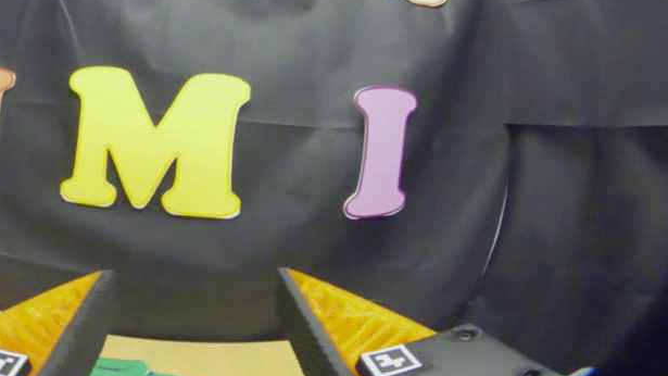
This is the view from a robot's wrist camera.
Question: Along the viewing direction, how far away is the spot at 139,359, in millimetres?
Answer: Roughly 549 millimetres.

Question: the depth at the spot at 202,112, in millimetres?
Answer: I'd estimate 585 millimetres.

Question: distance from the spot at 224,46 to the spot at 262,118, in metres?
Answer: Around 0.181 metres.

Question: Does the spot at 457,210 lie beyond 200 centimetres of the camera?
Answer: No

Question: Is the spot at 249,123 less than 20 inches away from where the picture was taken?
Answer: No

